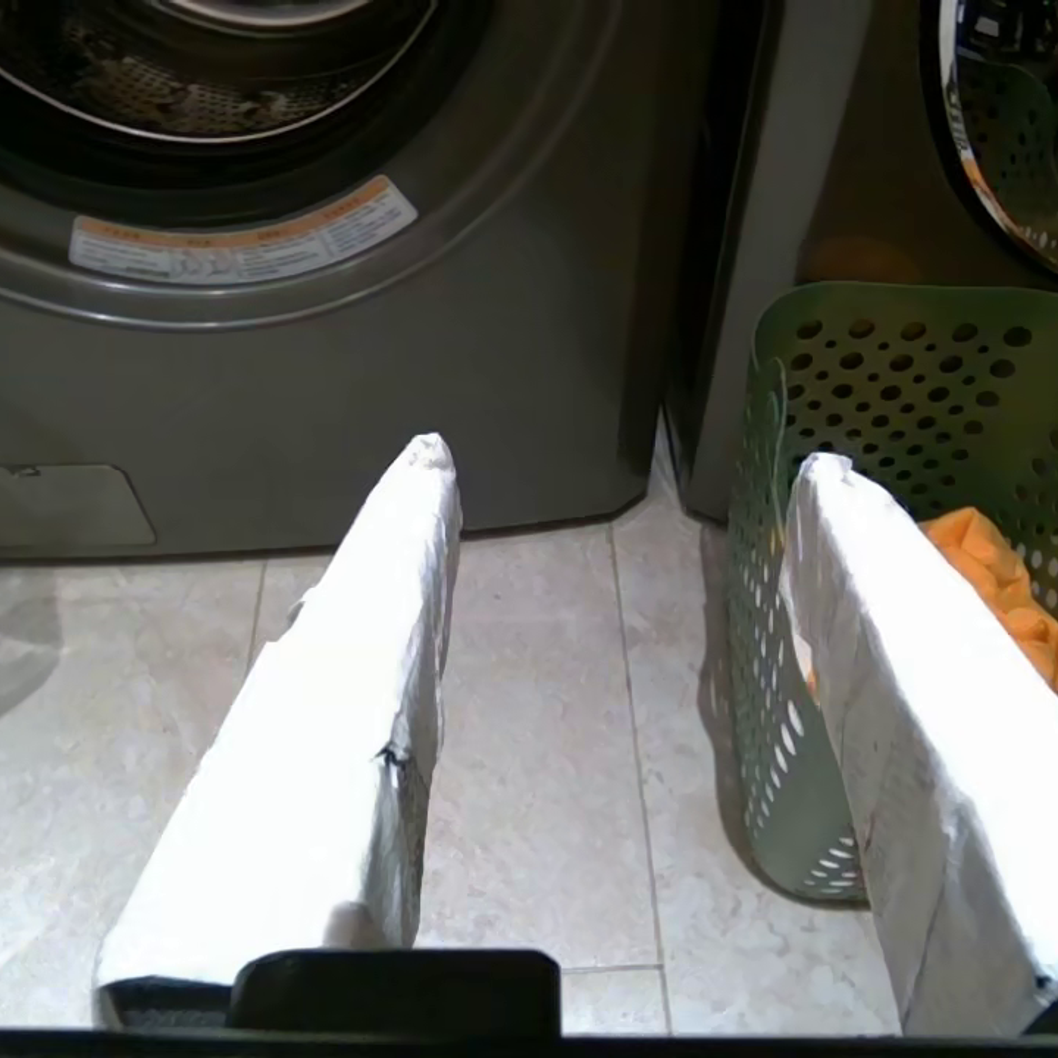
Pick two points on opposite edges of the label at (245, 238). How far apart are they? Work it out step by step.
Physical span ≈ 23.7 cm
Edge pixels: (75, 262), (415, 215)
Apparent span = √((415 − 75)² + (262 − 215)²) = 343 px
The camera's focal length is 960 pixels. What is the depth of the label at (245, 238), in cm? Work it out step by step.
Depth = focal length × physical span ÷ apparent span = 960 × 23.7 ÷ 343 = 66.3 cm
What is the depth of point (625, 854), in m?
0.739
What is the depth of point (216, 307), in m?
0.674
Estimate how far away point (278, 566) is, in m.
0.899
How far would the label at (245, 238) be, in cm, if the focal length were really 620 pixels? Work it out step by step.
Depth = focal length × physical span ÷ apparent span = 620 × 23.7 ÷ 343 = 42.8 cm
